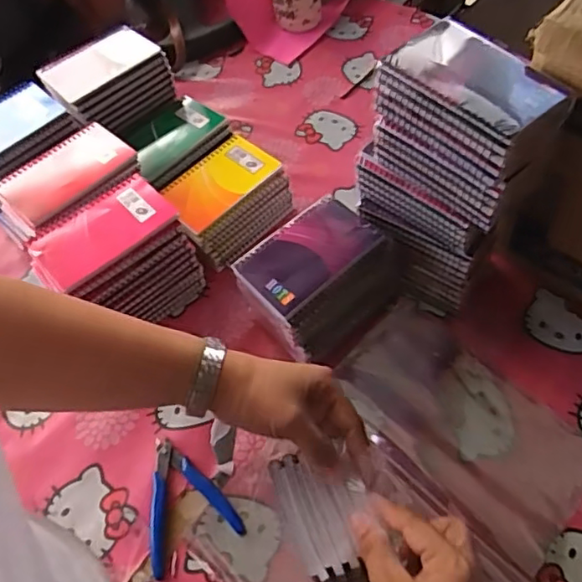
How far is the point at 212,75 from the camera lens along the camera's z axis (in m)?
0.894

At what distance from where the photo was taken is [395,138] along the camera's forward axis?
1.633 ft

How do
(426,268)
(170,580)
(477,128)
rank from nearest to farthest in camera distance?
1. (477,128)
2. (170,580)
3. (426,268)

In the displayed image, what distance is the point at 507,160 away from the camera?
1.344ft

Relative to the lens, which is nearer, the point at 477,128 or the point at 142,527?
the point at 477,128

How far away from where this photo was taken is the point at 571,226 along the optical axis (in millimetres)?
541

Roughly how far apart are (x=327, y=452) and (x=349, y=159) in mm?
460

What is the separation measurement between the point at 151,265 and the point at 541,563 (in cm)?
45.5

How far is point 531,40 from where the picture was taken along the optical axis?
1.419ft

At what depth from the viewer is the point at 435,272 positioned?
595 millimetres

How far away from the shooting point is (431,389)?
592 millimetres

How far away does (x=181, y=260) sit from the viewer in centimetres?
62.4

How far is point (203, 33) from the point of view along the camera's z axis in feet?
2.982

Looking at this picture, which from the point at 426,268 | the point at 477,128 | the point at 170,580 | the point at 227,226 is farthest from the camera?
the point at 227,226

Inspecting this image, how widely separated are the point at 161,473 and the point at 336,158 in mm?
447

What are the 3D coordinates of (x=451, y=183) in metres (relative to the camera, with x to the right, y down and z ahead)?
(0.137, -0.092, 0.476)

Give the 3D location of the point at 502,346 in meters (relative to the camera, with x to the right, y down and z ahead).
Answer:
(0.228, 0.059, 0.606)

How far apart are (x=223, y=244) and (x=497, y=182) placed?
0.340m

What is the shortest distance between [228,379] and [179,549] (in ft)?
0.705

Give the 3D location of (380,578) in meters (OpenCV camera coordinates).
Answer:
(0.056, 0.176, 0.362)

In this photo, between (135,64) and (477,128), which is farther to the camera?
(135,64)

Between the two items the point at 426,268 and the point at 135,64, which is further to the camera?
the point at 135,64

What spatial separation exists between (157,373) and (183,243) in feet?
0.761
